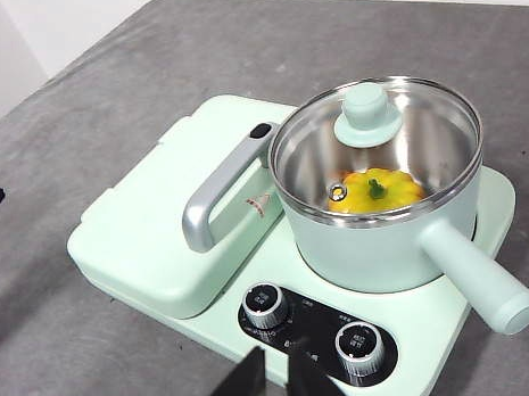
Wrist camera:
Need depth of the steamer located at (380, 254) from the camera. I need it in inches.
The camera is 14.4 inches from the steamer located at (380, 254).
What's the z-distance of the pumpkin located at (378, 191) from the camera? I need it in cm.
The depth is 39.8 centimeters.
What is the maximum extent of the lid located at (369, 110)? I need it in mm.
155 millimeters, roughly.
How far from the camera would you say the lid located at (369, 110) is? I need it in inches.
14.1 inches, roughly.
